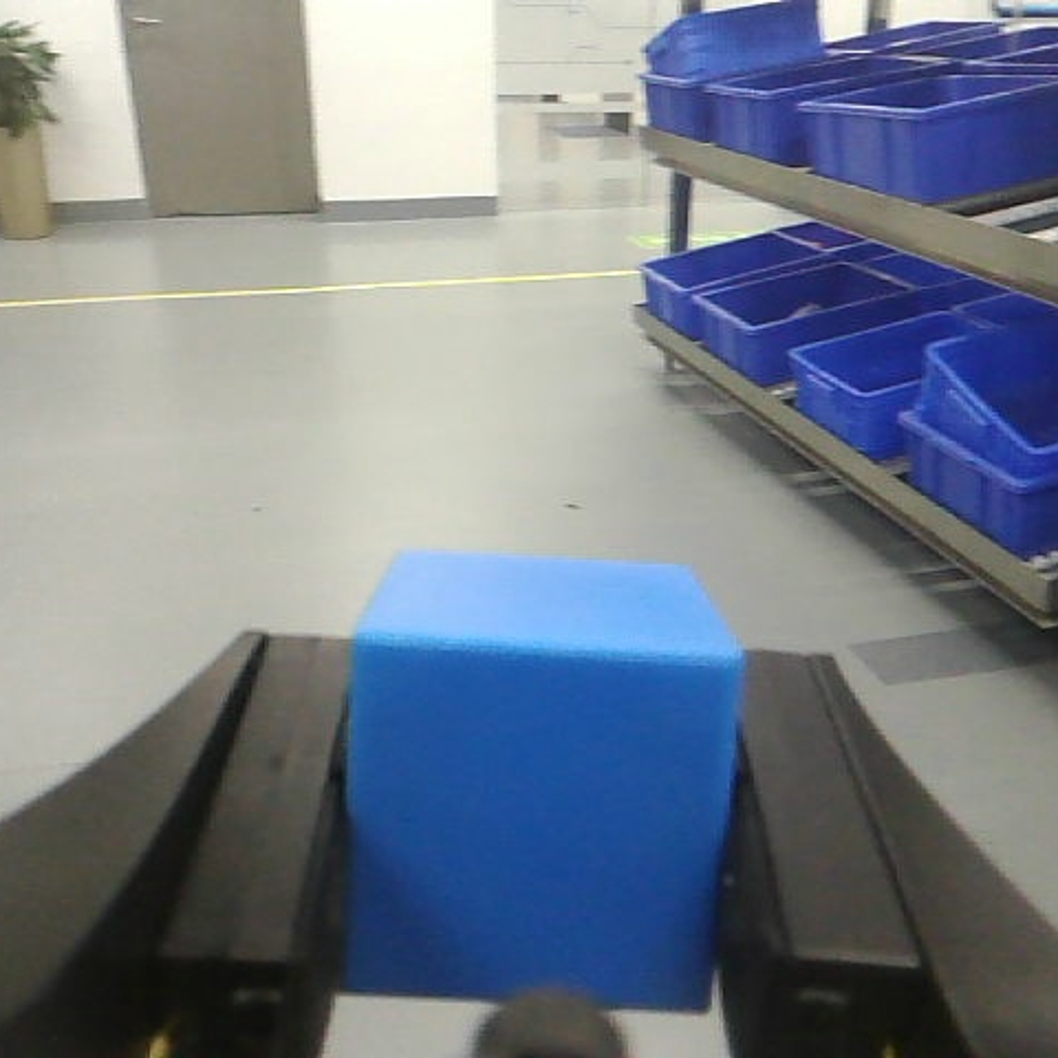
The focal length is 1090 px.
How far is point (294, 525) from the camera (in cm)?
235.7
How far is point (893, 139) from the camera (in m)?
2.048
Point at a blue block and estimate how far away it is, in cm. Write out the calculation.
Position in the image: (545, 704)
Endpoints: (530, 986), (553, 559)
Apparent size = √((553 - 530)² + (986 - 559)²) = 428 px
Real size ≈ 4.0 cm
Distance = focal length · real size / apparent size = 1090 · 4.0 / 428 = 10.2 cm
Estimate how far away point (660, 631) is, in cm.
9.6
